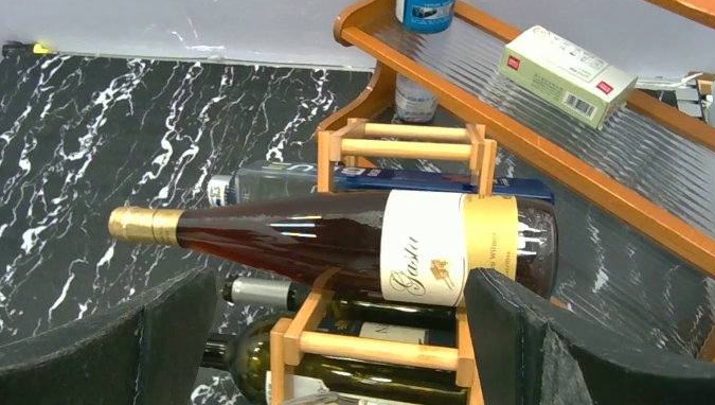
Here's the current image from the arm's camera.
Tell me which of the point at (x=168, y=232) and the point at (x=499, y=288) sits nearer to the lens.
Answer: The point at (x=499, y=288)
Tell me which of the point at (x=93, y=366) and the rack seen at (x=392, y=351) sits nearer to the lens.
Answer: The point at (x=93, y=366)
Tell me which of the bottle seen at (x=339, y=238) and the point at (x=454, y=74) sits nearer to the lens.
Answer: The bottle seen at (x=339, y=238)
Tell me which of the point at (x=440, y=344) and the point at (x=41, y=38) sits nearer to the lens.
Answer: The point at (x=440, y=344)
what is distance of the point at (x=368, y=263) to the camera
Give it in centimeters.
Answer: Approx. 29.1cm
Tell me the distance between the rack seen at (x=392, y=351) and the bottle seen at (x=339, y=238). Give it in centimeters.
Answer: Approx. 7.8cm
